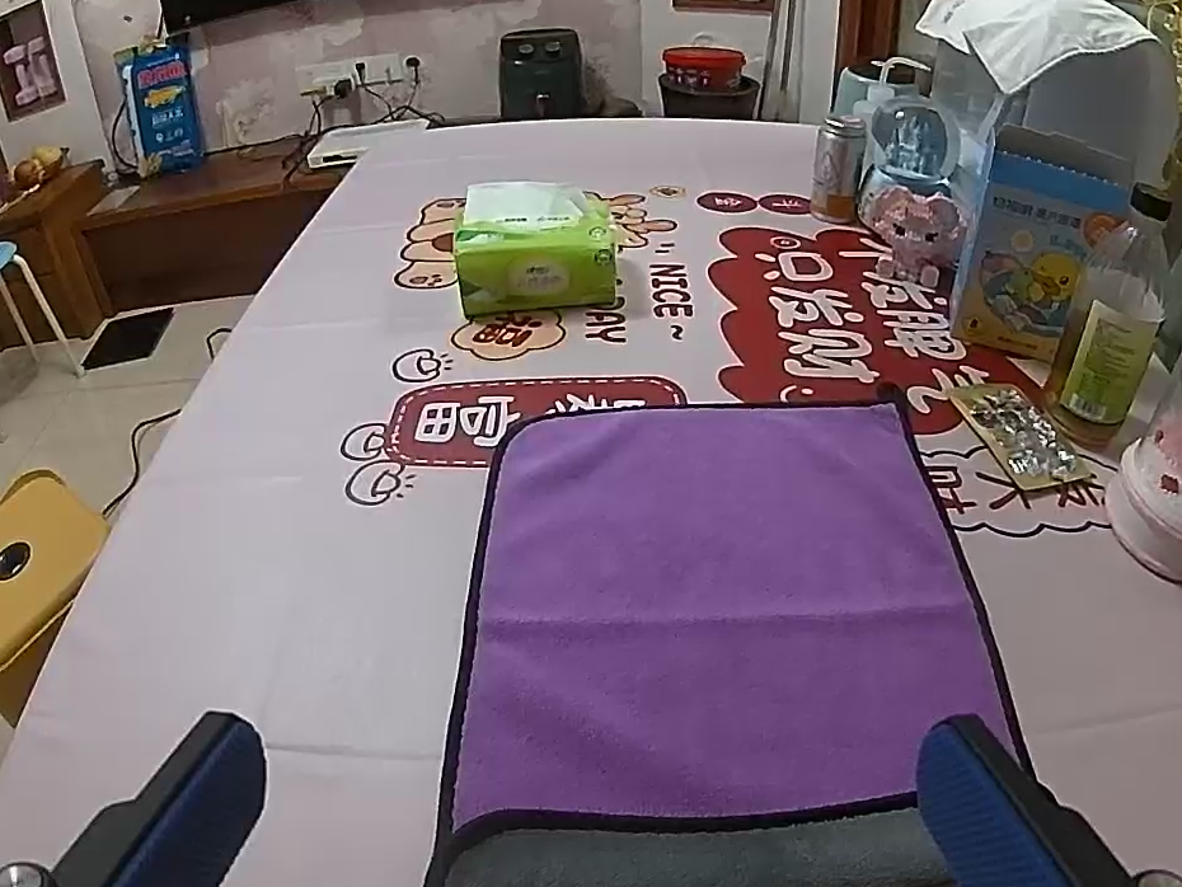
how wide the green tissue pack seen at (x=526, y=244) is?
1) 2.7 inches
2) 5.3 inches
2
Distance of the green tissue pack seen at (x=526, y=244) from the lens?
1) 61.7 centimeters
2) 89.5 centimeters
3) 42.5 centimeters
1
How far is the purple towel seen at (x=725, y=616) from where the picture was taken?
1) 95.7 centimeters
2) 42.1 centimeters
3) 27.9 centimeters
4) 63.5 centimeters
2
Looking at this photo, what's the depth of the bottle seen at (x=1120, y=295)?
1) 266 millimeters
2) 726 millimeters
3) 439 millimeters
3
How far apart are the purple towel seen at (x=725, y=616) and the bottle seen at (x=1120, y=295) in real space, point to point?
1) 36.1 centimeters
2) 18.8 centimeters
1
